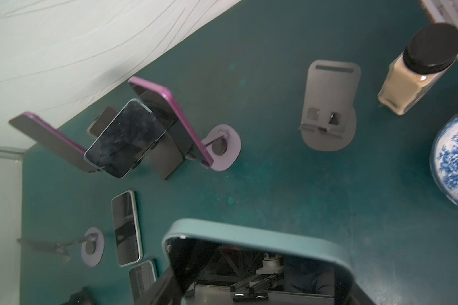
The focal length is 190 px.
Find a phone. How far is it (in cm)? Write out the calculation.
Pixel: (124, 205)
Endpoints: (122, 193), (130, 263)
Size in the image = √((130 - 122)² + (263 - 193)²) = 70 px
True size ≈ 15.0 cm
Depth = focal length · true size / size in the image = 190 · 15.0 / 70 = 40.7 cm
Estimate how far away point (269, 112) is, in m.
0.349
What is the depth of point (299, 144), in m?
0.321
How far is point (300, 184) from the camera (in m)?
0.311
